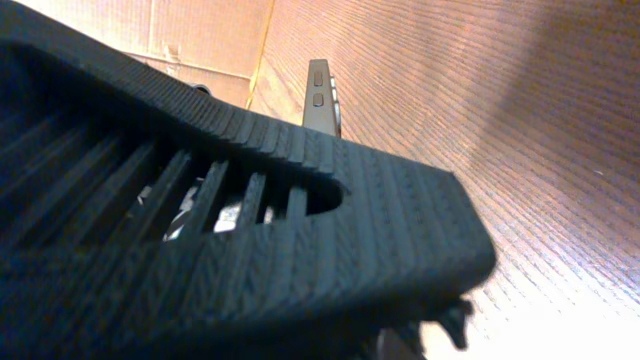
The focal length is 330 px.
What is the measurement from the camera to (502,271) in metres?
0.168

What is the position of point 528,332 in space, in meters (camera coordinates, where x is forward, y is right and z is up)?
(0.153, 0.101, -0.074)

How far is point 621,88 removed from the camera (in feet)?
0.425

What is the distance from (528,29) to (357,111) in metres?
0.167

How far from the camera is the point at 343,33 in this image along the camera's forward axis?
0.360 m

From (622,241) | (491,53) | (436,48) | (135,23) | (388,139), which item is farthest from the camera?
(135,23)

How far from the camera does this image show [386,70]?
27.9cm

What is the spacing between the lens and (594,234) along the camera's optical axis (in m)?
0.133

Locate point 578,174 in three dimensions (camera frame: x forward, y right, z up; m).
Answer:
(0.140, 0.114, 0.002)

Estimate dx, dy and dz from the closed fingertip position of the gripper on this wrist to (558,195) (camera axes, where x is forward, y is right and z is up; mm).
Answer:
(52, 110, 27)

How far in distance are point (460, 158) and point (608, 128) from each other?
0.075 metres

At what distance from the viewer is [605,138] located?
13.3 centimetres

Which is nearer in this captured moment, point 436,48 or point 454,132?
point 454,132

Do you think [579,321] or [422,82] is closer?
[579,321]

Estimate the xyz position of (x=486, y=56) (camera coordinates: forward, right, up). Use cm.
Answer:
(18.8, 9.9, 7.1)

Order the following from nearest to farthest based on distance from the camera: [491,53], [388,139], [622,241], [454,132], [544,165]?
[622,241]
[544,165]
[491,53]
[454,132]
[388,139]

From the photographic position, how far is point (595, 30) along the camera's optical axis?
139 mm

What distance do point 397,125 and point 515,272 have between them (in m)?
0.136

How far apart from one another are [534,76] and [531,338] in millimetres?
127

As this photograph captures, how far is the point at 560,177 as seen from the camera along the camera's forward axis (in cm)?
14.7

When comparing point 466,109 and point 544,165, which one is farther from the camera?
point 466,109

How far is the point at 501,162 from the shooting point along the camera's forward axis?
0.174m

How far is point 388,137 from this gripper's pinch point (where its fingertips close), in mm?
195

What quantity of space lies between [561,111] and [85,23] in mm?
744

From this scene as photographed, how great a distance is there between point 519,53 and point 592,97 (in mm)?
46

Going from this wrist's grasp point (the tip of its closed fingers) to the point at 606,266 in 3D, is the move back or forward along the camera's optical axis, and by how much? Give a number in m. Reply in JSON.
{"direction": "forward", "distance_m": 0.034}

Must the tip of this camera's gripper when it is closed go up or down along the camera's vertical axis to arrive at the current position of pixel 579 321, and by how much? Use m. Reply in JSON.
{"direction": "down", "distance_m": 0.025}
